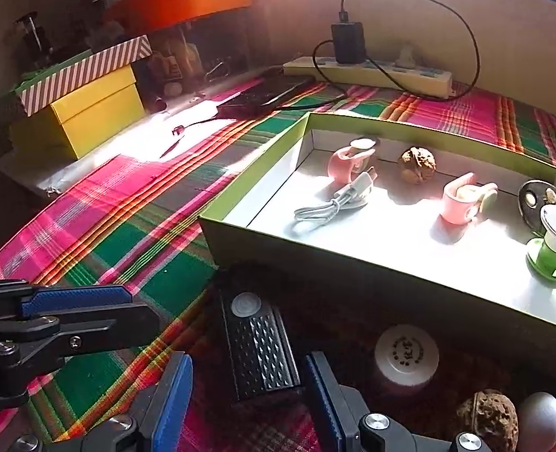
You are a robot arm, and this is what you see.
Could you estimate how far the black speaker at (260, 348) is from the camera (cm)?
~11.5 cm.
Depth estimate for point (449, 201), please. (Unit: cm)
~17.9 cm.
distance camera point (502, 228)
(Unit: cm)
~17.5 cm.
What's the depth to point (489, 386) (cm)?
~10.6 cm.
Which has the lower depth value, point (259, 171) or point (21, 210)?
Point (259, 171).
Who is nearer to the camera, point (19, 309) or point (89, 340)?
Point (89, 340).
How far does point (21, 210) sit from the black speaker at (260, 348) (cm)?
~103.2 cm.
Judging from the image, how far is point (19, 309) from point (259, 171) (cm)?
~16.3 cm.
